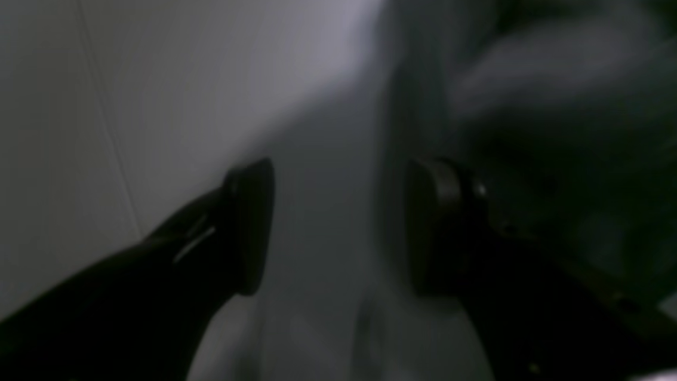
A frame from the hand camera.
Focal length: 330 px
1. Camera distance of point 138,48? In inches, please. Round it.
7 inches.
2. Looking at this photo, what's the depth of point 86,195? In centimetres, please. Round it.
16 centimetres.
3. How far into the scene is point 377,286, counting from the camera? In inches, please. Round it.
6 inches.
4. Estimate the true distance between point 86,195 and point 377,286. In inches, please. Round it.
6 inches.
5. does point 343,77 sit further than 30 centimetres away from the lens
No.
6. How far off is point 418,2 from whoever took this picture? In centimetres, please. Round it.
17 centimetres.
